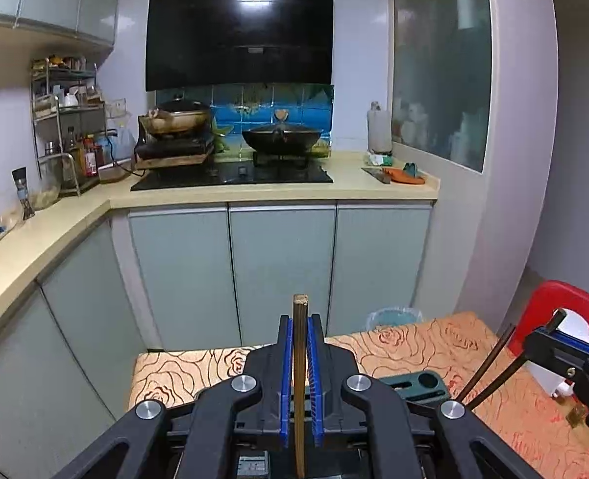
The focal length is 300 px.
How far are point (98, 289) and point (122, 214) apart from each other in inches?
10.83

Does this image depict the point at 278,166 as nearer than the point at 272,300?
No

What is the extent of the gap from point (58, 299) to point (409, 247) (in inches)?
47.18

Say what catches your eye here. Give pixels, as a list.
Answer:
- light wooden chopstick (299,397)

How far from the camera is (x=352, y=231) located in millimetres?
1066

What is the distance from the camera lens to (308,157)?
1.29 meters

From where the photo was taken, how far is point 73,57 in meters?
0.87

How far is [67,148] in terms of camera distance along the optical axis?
0.95 m

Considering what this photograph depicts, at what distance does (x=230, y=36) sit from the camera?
3.578 feet

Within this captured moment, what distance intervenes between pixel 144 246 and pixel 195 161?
35.8 centimetres

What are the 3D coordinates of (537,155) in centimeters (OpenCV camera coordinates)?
(78.4, -28.0, 71.4)

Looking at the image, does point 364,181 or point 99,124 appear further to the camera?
point 99,124

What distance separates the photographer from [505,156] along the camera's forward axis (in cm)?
71.0

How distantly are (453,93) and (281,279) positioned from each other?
0.93 m

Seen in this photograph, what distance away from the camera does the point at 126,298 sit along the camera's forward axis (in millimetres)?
1056

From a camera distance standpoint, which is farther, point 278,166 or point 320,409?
point 278,166

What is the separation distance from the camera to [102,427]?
26.52 inches

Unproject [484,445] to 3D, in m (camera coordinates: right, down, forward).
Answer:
(0.041, 0.044, 0.044)
